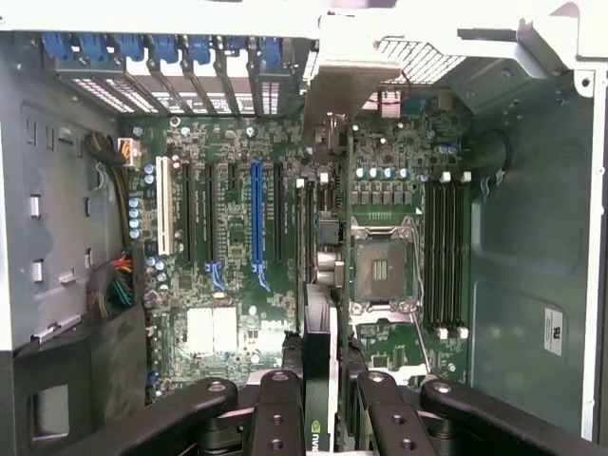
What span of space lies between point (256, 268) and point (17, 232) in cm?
17.7

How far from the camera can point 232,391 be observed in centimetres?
9.6

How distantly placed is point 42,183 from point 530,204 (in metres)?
0.333

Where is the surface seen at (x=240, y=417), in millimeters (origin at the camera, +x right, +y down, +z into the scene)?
(-16, 47, 94)

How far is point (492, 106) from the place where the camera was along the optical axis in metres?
0.288

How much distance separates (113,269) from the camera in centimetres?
29.0

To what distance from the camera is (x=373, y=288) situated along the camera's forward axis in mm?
356

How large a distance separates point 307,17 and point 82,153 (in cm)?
19.0

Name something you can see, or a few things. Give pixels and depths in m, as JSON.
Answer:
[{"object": "gpu", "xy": [321, 319], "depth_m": 0.132}]

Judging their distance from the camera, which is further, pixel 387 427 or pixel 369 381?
pixel 369 381

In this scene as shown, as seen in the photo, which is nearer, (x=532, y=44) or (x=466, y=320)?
(x=532, y=44)

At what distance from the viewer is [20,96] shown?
20.7 centimetres

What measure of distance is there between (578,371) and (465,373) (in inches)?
6.17

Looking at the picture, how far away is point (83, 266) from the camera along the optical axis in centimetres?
27.1

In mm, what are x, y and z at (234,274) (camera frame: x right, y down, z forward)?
(-64, 39, 347)

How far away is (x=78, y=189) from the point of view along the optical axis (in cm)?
26.6

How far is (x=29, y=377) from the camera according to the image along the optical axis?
200mm

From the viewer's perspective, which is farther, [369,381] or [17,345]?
[17,345]
